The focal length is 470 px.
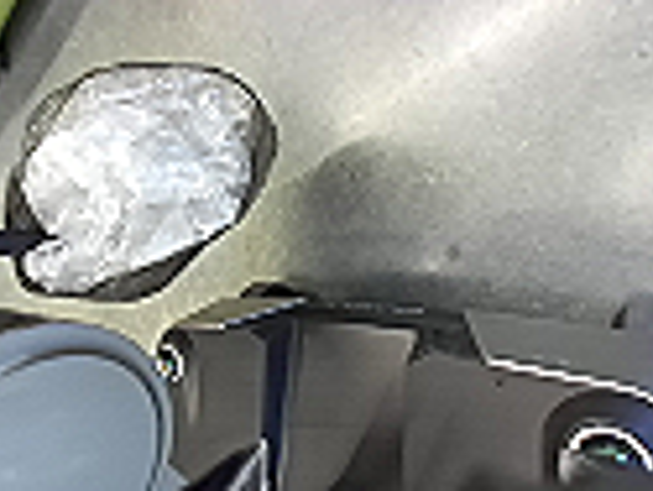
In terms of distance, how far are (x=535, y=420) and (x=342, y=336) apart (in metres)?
0.244

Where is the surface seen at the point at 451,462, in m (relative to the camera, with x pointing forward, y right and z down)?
(0.409, 0.110, 0.190)

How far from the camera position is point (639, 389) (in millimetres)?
328

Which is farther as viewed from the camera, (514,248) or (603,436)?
(514,248)

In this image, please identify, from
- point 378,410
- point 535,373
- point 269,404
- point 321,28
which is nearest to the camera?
point 535,373

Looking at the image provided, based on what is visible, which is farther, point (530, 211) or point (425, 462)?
point (530, 211)

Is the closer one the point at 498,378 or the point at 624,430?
the point at 624,430

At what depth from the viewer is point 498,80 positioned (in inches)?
25.11

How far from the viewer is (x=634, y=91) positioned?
0.543 m

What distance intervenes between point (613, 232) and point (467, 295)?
0.207 m

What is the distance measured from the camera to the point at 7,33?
1.588m

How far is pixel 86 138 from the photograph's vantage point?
0.484 metres

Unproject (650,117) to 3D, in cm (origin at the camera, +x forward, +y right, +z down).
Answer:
(53.5, 38.0, -15.1)

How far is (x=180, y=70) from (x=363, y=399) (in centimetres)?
41.3

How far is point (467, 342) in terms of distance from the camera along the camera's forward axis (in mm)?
446

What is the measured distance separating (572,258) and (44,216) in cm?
61.4

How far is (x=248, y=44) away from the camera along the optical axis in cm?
91.5

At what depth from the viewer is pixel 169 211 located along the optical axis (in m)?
0.502

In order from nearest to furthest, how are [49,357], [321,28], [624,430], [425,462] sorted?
[49,357], [624,430], [425,462], [321,28]

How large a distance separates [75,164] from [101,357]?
281 millimetres

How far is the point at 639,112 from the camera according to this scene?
0.541 m

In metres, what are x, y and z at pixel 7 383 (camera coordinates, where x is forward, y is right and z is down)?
(0.247, -0.161, 0.070)

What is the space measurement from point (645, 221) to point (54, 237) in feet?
2.153
